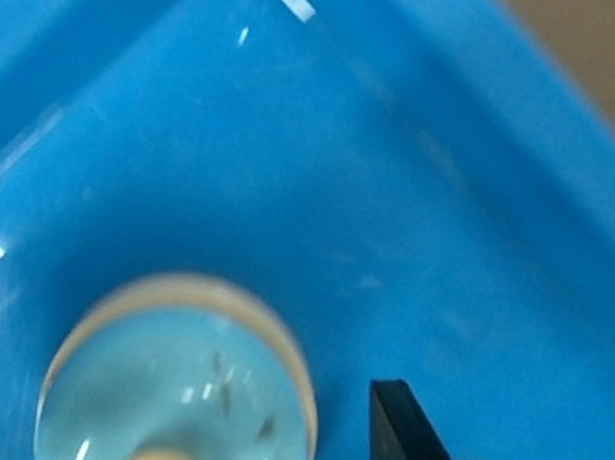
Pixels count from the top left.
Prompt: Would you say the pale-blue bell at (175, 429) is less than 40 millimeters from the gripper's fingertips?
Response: Yes.

